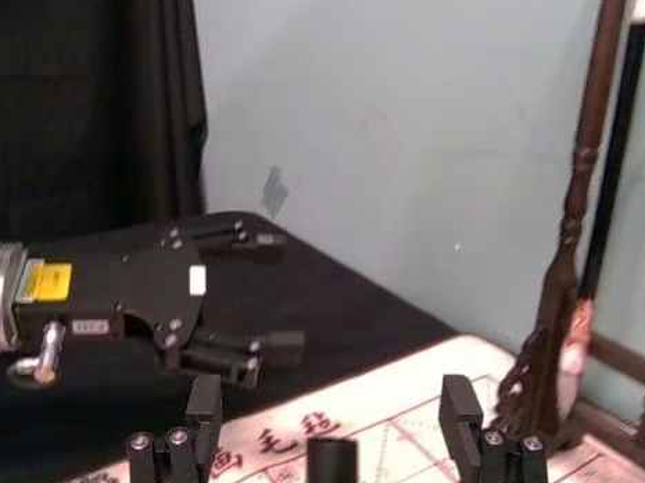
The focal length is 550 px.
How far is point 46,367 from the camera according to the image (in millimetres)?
257

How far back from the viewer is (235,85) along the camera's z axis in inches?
29.93

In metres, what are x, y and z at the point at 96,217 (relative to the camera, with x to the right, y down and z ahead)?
(-0.364, -0.039, 0.866)

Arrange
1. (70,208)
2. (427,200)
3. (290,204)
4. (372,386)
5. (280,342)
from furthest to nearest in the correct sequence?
(70,208) > (290,204) > (427,200) > (372,386) > (280,342)

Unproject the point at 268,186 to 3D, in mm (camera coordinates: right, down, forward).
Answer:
(-74, -76, 747)

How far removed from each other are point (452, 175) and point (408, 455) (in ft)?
0.79

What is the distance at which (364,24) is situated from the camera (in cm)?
53.4

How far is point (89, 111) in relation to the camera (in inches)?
31.86

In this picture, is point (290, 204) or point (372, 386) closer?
point (372, 386)

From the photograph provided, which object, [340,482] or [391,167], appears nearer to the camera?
[340,482]

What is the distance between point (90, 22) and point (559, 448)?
2.570 feet

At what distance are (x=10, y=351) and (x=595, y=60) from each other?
1.075ft

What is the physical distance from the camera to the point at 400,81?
0.51 m

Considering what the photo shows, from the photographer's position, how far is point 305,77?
2.053 ft

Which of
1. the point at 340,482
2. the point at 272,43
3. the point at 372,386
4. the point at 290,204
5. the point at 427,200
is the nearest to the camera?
the point at 340,482

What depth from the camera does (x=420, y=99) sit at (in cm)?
49.9

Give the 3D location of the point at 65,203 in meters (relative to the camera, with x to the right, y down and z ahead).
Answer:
(-0.398, -0.059, 0.832)

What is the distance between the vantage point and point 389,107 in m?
0.53

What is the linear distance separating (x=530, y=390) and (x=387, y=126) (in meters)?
0.30

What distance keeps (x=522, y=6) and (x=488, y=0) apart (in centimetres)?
3.1

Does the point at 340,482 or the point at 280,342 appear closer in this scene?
the point at 340,482

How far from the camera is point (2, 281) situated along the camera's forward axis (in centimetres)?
26.1

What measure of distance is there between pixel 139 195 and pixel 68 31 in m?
0.26
